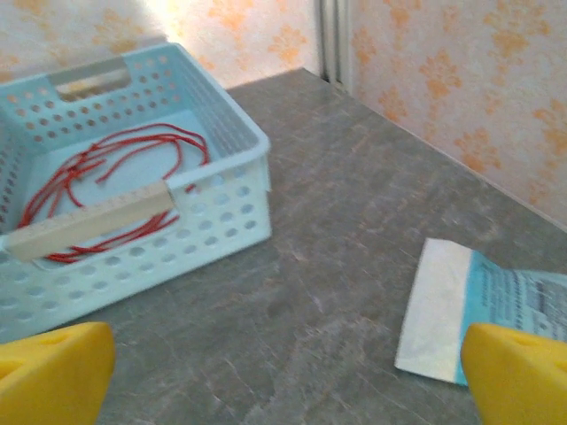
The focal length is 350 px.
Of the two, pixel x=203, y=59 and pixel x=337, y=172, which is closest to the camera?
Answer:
Pixel x=337, y=172
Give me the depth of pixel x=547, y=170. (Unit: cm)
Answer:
About 30.0 centimeters
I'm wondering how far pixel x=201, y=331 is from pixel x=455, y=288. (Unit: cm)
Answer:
About 15.2 centimeters
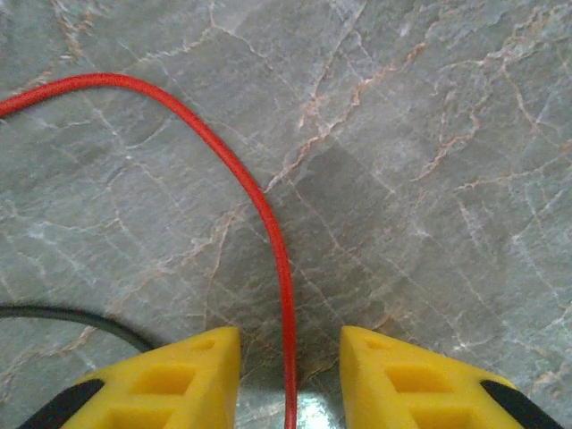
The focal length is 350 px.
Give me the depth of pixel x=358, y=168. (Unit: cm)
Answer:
About 9.2 centimeters
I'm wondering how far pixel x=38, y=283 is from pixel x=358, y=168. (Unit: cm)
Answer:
About 9.7 centimeters
